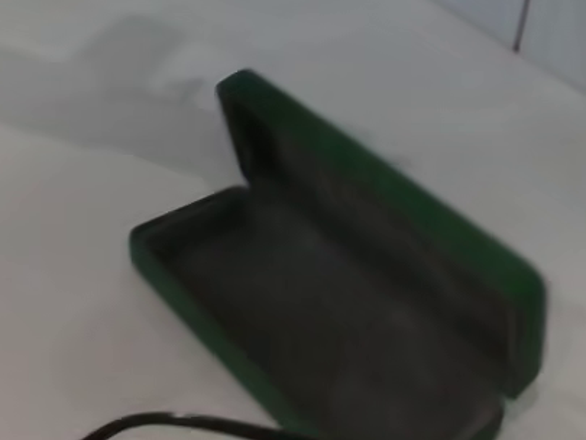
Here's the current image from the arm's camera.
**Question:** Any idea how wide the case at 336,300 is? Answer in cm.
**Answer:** 9.3 centimeters

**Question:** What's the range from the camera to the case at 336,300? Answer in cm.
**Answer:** 33.5 centimeters

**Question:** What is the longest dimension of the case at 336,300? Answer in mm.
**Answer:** 148 millimeters

